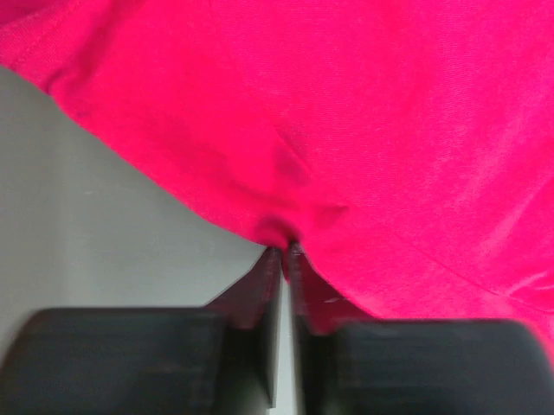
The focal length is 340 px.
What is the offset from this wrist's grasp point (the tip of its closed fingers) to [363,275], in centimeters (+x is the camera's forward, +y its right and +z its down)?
(0.7, 3.7, 1.2)

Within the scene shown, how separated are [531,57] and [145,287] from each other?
18.4 centimetres

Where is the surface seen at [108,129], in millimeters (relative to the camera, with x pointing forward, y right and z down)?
(121, -62, -28)

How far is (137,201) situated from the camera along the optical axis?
13.7cm

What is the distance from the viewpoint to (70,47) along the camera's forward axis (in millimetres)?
110

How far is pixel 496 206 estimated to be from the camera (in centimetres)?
15.0

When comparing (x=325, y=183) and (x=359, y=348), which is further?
(x=325, y=183)

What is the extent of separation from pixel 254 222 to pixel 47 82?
0.088 m

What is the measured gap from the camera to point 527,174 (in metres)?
0.147

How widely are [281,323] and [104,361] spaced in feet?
0.469

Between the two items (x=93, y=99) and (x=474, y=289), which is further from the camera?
(x=474, y=289)

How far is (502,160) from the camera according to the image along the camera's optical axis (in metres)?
0.143

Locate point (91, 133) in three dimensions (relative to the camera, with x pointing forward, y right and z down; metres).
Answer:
(0.121, -0.069, -0.027)

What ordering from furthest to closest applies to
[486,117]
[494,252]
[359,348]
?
[494,252], [486,117], [359,348]

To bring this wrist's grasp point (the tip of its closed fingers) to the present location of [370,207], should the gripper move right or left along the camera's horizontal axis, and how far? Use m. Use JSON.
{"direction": "right", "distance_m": 0.037}

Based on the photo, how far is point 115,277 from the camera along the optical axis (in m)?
0.147

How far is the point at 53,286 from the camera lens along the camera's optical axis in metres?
0.145

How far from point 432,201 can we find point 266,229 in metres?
0.073

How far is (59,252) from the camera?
0.140 m

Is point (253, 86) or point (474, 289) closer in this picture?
point (253, 86)

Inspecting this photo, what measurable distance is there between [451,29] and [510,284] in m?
0.123

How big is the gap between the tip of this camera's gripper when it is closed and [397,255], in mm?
53

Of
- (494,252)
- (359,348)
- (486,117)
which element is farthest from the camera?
(494,252)

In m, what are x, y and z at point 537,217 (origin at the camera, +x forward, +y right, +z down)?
(0.155, 0.119, 0.004)

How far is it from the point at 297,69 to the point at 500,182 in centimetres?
10.2

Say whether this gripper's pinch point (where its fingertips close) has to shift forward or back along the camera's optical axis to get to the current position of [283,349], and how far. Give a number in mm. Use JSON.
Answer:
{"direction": "forward", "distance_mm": 24}

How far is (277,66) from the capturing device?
0.121 meters
